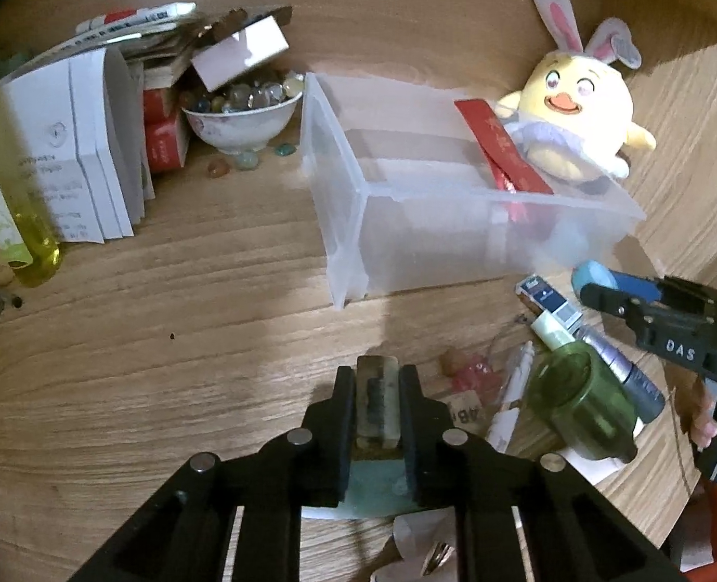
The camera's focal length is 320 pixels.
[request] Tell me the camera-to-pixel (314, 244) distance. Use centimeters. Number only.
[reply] 20.0
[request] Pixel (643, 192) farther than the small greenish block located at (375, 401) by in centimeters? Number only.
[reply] 17.8
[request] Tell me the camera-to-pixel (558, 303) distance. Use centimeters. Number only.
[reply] 18.7
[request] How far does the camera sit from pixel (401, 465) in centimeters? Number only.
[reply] 11.6
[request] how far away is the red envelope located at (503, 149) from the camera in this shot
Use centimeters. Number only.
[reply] 23.4
